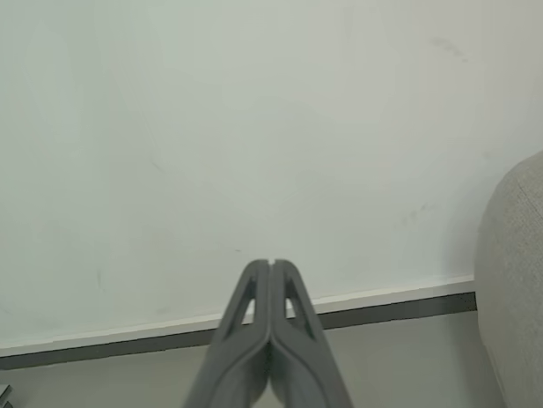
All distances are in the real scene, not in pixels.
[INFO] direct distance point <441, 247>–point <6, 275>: 79.0 cm.
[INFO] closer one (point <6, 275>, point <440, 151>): Point <440, 151>.
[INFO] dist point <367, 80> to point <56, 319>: 74.4 cm.
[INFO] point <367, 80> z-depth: 55.9 cm.
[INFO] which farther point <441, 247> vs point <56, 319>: Point <56, 319>.
